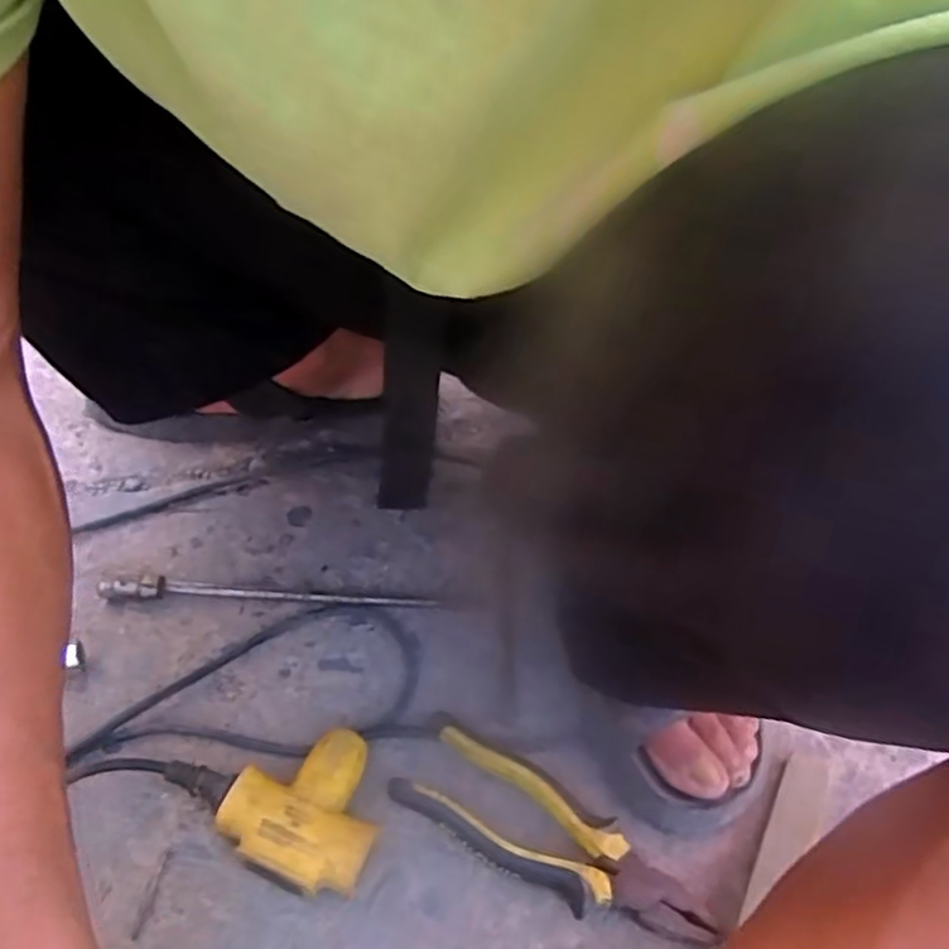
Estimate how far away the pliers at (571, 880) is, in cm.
42.6
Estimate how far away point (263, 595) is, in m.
0.506
